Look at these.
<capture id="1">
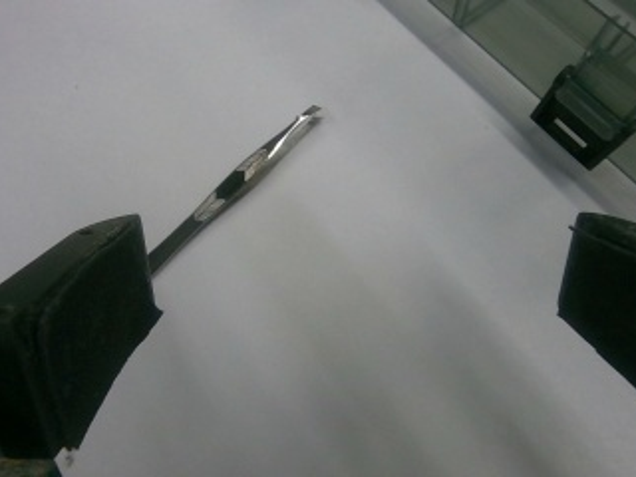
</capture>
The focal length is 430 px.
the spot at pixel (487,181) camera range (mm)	144
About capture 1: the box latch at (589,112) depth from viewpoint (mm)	123
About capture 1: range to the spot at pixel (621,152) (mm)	132
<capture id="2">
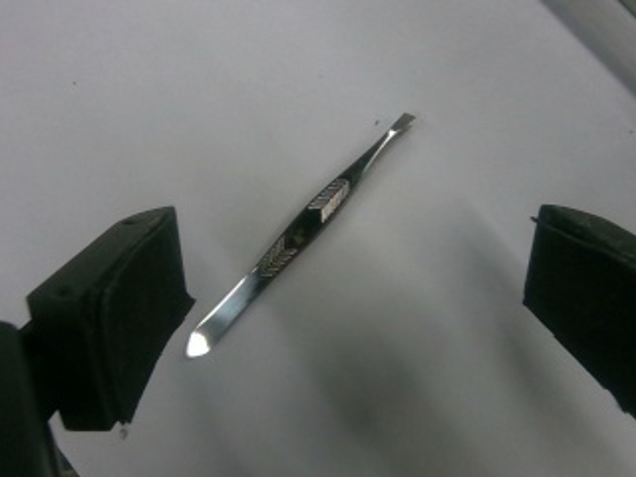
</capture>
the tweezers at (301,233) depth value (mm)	118
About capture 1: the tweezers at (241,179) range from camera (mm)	151
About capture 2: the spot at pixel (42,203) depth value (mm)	130
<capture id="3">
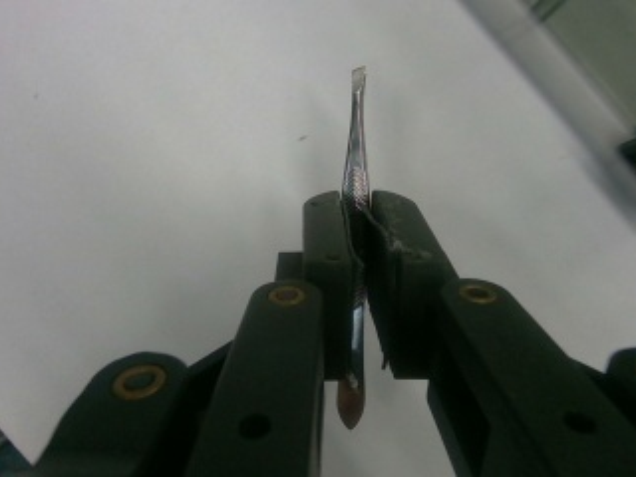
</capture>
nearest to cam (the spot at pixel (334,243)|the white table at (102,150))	spot at pixel (334,243)
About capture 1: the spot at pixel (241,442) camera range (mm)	130
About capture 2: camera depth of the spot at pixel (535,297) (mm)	92
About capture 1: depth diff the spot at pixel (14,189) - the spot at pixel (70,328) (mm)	98
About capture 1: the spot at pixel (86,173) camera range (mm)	161
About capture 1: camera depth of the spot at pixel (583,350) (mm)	127
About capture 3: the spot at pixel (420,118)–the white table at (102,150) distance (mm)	95
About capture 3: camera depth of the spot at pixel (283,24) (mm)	129
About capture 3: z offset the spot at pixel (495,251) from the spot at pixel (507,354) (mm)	67
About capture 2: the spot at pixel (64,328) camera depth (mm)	63
